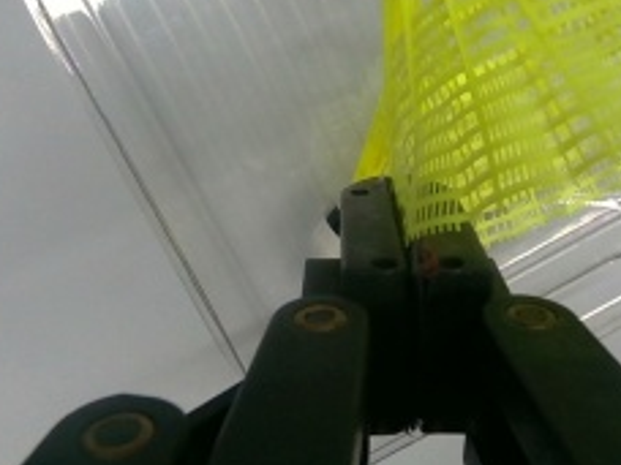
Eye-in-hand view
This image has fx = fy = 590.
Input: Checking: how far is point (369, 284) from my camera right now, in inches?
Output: Approximately 3.3 inches.
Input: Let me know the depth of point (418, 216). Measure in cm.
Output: Approximately 10.3 centimetres.
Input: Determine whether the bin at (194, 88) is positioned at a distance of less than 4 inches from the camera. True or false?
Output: False.
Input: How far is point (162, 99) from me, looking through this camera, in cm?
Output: Approximately 20.6 centimetres.
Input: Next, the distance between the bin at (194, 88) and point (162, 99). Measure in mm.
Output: Approximately 11 millimetres.
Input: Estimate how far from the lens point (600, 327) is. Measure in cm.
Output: Approximately 22.2 centimetres.
